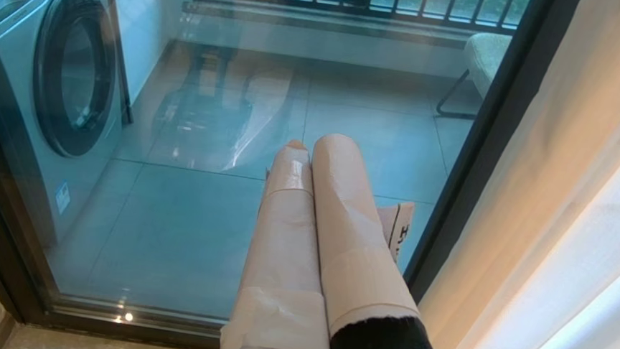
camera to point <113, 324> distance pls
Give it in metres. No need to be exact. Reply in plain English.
In this image, the depth of point <113, 324> is roughly 1.16 metres.
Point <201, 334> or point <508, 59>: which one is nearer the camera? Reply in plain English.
Comparing point <201, 334> and point <508, 59>, the smaller distance from the camera belongs to point <508, 59>.
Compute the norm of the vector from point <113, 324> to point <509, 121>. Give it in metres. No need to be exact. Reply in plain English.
Measured point to point, point <113, 324> and point <509, 121> are 1.04 metres apart.
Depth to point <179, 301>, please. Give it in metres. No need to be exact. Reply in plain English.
The image puts point <179, 301> at a depth of 1.13 metres.
